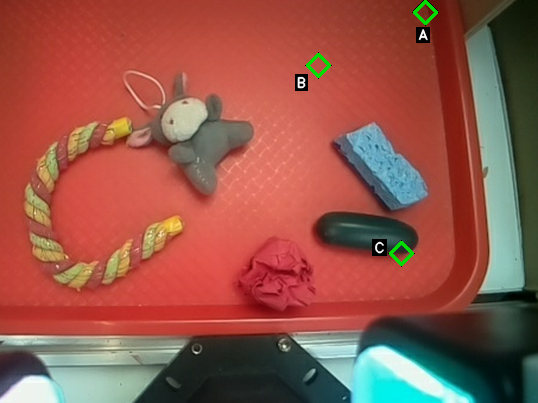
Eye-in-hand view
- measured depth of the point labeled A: 34.0cm
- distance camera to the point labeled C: 30.2cm
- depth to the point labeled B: 31.8cm
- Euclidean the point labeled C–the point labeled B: 15.8cm
